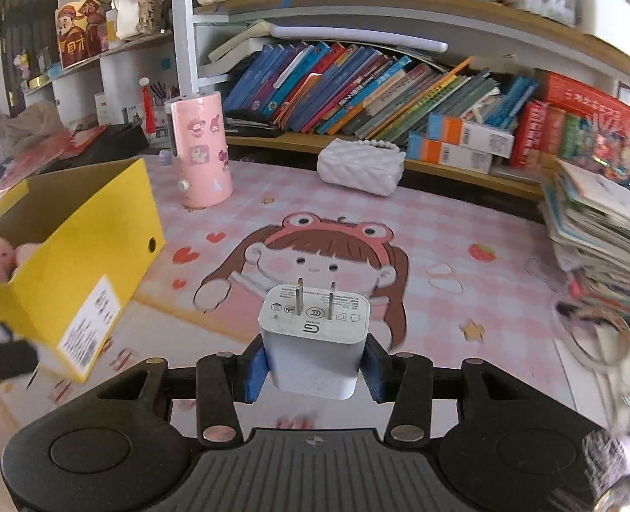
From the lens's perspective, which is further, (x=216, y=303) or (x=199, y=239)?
(x=199, y=239)

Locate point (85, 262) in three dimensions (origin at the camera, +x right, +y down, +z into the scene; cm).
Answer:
(-19.4, 0.4, 22.0)

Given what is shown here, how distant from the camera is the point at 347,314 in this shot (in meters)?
0.11

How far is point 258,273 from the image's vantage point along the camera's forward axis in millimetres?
326

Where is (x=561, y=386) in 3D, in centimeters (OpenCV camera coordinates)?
(21.8, 11.3, 20.2)

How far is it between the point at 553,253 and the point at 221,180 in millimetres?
488

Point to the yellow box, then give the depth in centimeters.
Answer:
[89,272], 22.5 centimeters

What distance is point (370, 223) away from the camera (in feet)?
1.33

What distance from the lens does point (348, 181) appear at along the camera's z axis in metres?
0.46

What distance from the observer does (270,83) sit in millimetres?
571

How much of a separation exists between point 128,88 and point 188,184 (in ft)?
2.22

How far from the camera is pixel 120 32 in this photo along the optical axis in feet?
1.46

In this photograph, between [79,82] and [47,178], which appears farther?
[79,82]

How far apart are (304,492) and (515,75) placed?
658mm

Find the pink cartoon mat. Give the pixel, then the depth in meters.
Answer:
(324, 255), 0.351 meters

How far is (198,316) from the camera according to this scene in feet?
0.91

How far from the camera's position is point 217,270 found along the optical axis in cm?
33.0

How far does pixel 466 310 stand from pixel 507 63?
0.49 metres

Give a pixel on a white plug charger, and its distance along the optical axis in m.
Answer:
(316, 349), 0.109 m

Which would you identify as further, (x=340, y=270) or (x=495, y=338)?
(x=340, y=270)
